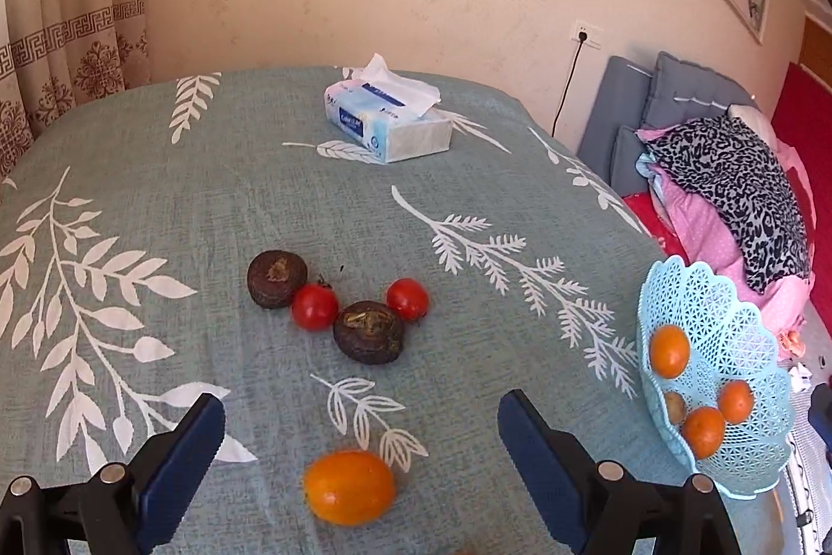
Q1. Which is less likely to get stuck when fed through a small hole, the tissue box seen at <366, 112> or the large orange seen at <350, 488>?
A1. The large orange

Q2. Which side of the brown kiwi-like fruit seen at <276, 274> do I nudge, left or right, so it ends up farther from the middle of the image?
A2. Right

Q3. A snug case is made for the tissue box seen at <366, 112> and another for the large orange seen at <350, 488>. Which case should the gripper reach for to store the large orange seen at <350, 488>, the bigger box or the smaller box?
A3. The smaller box

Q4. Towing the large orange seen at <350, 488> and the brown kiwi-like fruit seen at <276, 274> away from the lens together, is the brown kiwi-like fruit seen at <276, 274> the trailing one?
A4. No

